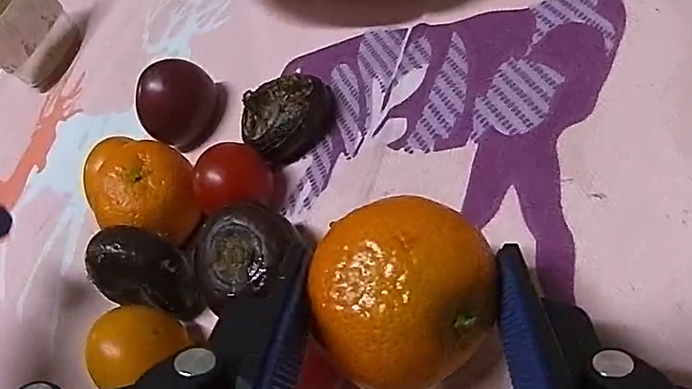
Suppose the dark plum is rotated so it points at the large orange mandarin at (x=401, y=290). Does it then point right or left in the camera's view?
right

To tow the dark plum over to the large orange mandarin at (x=401, y=290), which way should the robot drag it, left or right?
right

If the dark plum and the large orange mandarin at (x=401, y=290) were slid sideways until both sat on one line of sight from the camera, which would be hidden behind the other, the dark plum or the large orange mandarin at (x=401, y=290)?
the dark plum

If they were exactly equal in size, which would fill more of the frame: the large orange mandarin at (x=401, y=290) or the dark plum?
the large orange mandarin

